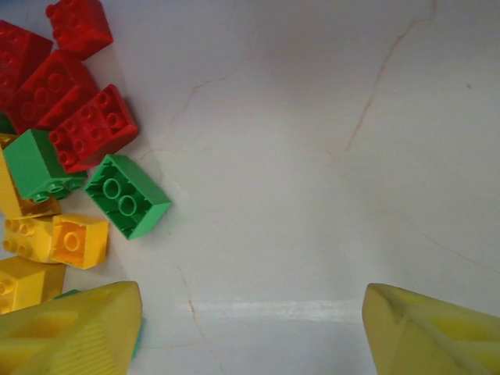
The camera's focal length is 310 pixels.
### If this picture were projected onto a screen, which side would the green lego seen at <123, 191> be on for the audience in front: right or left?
left

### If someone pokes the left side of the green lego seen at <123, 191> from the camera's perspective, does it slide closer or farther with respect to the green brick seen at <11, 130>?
farther

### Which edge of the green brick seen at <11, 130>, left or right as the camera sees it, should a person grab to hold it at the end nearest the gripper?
right

